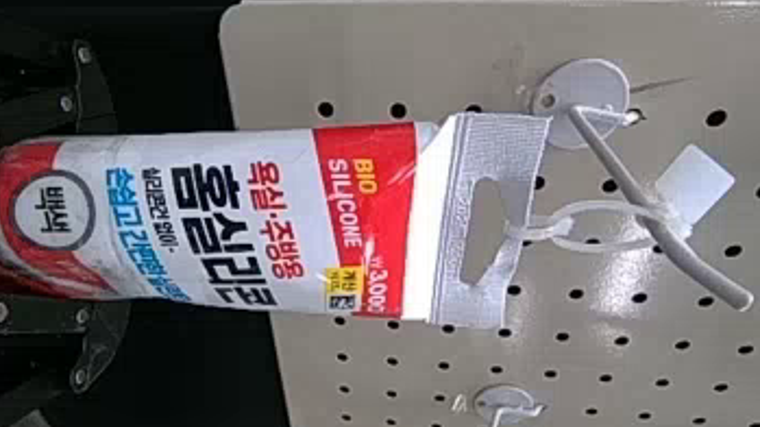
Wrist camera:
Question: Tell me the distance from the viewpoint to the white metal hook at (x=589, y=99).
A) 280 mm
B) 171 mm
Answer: B

